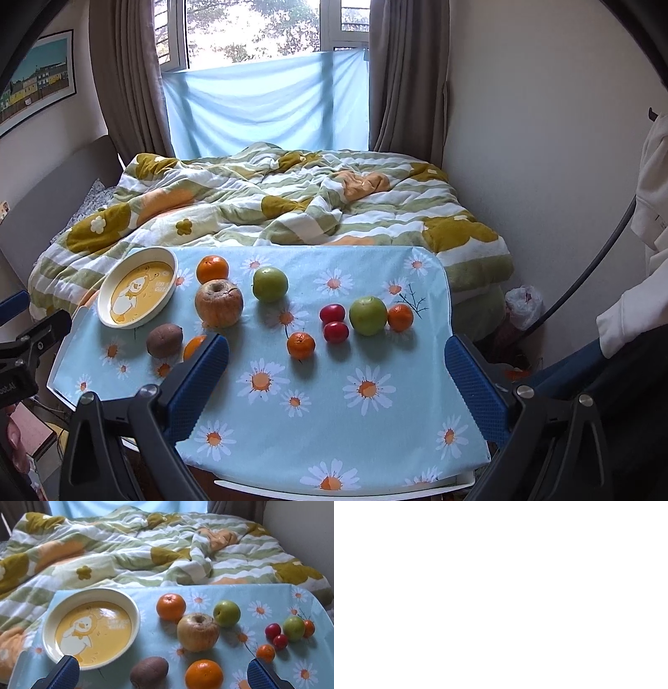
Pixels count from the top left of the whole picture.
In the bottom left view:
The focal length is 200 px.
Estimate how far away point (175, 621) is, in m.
0.40
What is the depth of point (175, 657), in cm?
34.4
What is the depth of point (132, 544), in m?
0.92
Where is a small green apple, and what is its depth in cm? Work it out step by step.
Pixel: (226, 613)
Endpoints: (216, 603), (236, 623)
Apparent span = √((236 − 216)² + (623 − 603)²) = 28 px
True span ≈ 5.5 cm
Depth = focal length × true span ÷ apparent span = 200 × 5.5 ÷ 28 = 39.3 cm
